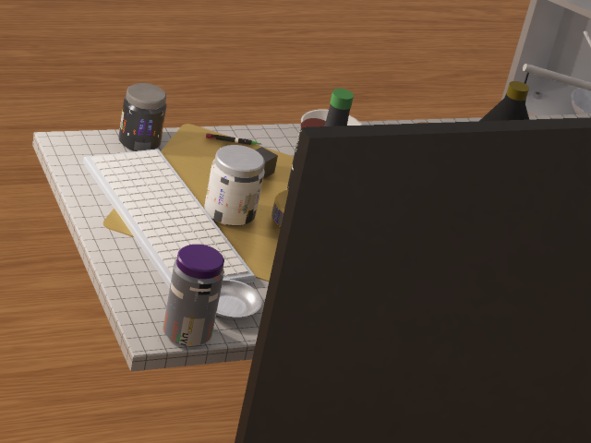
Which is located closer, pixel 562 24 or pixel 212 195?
pixel 212 195

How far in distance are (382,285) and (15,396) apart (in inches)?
69.89

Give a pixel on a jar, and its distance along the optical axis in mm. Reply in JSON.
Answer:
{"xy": [194, 294], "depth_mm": 2001}

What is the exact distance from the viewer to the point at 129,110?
2415 mm

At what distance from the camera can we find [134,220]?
2262 mm

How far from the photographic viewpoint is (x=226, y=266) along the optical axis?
7.222ft

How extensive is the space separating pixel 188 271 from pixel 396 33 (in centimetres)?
315.0

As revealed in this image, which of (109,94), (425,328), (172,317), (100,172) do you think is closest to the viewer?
(425,328)

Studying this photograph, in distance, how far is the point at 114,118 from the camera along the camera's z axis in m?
4.22

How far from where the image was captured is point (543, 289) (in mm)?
1663

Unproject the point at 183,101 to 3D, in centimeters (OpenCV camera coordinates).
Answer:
(-32.5, -34.6, 437.0)

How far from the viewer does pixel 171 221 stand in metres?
2.27

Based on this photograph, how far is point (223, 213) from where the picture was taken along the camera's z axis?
2302 mm

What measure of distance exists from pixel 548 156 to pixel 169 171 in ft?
3.14

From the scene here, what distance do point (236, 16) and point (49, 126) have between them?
1015mm

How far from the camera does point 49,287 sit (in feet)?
11.54

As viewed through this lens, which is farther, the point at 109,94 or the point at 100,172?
the point at 109,94

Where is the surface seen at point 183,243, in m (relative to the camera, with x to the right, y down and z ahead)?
(-0.166, 0.032, 2.230)
